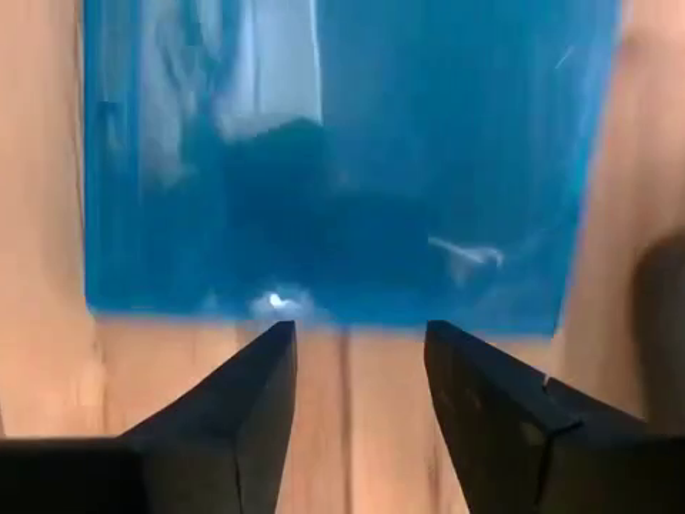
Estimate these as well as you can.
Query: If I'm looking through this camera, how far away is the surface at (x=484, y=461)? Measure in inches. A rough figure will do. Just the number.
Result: 3
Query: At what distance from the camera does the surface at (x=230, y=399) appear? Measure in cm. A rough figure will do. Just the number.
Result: 7
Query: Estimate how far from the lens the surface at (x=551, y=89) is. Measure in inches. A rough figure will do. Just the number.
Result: 6
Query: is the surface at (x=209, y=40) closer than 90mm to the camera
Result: no
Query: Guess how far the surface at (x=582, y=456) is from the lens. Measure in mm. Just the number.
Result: 53
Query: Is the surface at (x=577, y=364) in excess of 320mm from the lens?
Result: no
